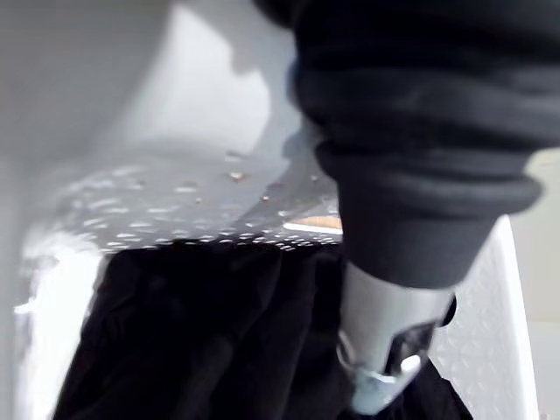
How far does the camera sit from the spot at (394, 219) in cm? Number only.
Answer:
6.1
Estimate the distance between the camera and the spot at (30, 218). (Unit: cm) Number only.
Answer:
6.8
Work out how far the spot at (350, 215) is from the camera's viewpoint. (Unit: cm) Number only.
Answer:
6.6
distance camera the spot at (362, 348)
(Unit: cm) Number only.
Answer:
7.8
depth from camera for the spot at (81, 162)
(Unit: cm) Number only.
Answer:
6.5
